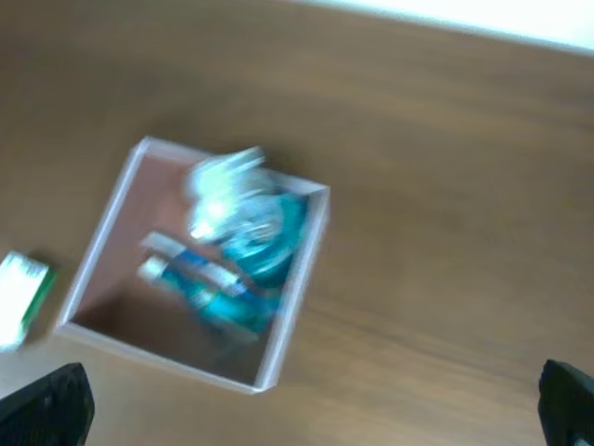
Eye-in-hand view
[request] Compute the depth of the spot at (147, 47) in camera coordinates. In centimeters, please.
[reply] 60 cm
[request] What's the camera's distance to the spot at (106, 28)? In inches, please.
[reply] 24 in
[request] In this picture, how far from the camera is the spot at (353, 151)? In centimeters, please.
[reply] 53 cm
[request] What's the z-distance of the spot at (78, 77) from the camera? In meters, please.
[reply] 0.59 m
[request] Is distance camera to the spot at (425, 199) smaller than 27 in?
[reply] yes
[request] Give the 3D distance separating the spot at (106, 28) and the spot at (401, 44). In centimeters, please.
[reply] 40 cm
